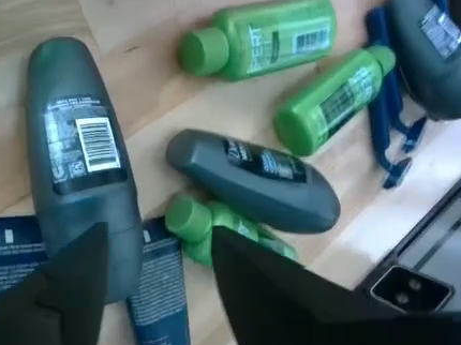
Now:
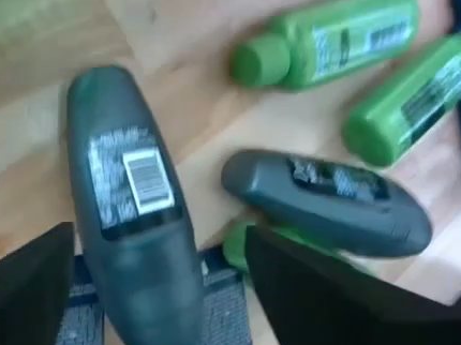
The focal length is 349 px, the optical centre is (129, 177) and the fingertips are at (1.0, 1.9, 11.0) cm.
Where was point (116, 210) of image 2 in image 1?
[67, 167]
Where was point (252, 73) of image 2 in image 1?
[196, 61]
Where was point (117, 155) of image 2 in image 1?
[71, 119]
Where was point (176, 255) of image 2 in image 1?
[120, 212]
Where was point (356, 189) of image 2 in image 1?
[279, 168]
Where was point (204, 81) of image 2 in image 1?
[154, 65]
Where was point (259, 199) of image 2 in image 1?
[197, 172]
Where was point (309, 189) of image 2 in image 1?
[240, 166]
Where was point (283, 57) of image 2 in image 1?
[223, 49]
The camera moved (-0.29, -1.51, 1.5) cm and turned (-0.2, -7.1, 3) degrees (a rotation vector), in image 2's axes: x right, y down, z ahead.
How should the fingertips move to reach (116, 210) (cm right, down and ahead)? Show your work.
Match in image 1: (67, 167)
Lens distortion: small
Without the rotation = (67, 167) rotated by (0.2, 7.1, -3) degrees = (110, 168)
Disparity in y = 168 - 210 = -42 px
Pixels from centre = 168 - 177 = -9 px
Depth = (focal length · move down - pixels from centre · move ahead) / disparity = (349 · (-1.51) - (-9) · 1.5) / (-42) = (-526.99 - (-13.5)) / (-42) = -513.49 / (-42) = 12.2 cm
Right of the camera = (x - centre x) · depth / focal length = (116 - 129) · 12.2 / 349 = -0.5 cm
Down from the camera = (y - centre y) · depth / focal length = (210 - 177) · 12.2 / 349 = 1.2 cm
From the fingertips = (right, down, depth) - fingertips = (-0.5, 1.2, 12.2) - (1.0, 1.9, 11.0) = (-1.5, -0.7, 1.2) cm
Between the fingers? maybe
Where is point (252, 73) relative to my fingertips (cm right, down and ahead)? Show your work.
Match in image 1: (196, 61)
Lens distortion: small
Without the rotation = (196, 61) rotated by (0.2, 7.1, -3) degrees = (236, 51)
Disparity in y = 51 - 73 = -22 px
Pixels from centre = 51 - 177 = -126 px
Depth = (focal length · move down - pixels from centre · move ahead) / disparity = (349 · (-1.51) - (-126) · 1.5) / (-22) = (-526.99 - (-189)) / (-22) = -337.99 / (-22) = 15.4 cm
Right of the camera = (x - centre x) · depth / focal length = (252 - 129) · 15.4 / 349 = 5.4 cm
Down from the camera = (y - centre y) · depth / focal length = (73 - 177) · 15.4 / 349 = -4.6 cm
From the fingertips = (right, down, depth) - fingertips = (5.4, -4.6, 15.4) - (1.0, 1.9, 11.0) = (4.4, -6.5, 4.4) cm
Between the fingers? no
